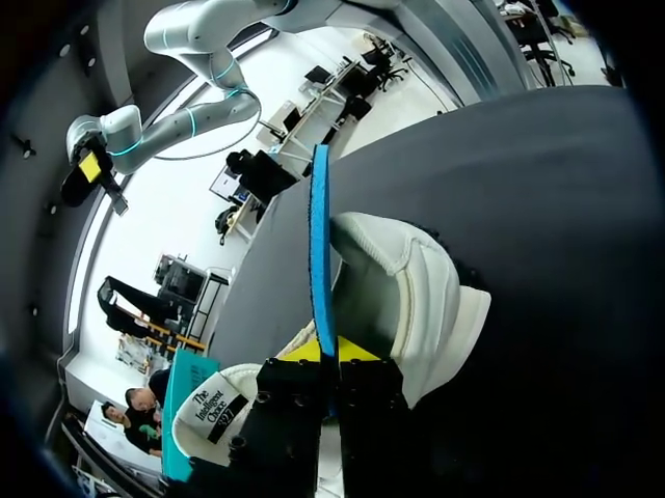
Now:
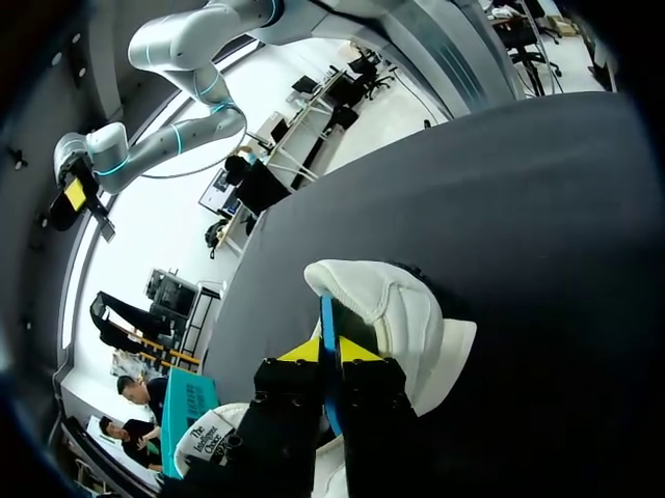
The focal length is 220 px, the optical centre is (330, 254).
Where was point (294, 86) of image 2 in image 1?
[307, 76]
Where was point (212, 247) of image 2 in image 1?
[222, 233]
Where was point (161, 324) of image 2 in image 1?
[168, 309]
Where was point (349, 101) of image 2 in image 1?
[362, 92]
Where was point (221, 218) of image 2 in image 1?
[232, 205]
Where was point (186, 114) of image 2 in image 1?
[200, 99]
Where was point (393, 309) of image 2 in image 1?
[415, 263]
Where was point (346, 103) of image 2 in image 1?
[359, 94]
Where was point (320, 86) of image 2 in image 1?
[333, 77]
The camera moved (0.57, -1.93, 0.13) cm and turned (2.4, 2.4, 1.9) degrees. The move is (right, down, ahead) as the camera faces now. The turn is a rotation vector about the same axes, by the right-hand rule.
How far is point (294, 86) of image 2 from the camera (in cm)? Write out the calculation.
Match in image 1: (307, 76)
Lens distortion: too large to triangulate
Depth by eye ≈ 313.3 cm
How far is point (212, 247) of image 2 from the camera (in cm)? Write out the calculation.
Match in image 1: (222, 233)
Lens distortion: too large to triangulate
Depth by eye ≈ 256.5 cm
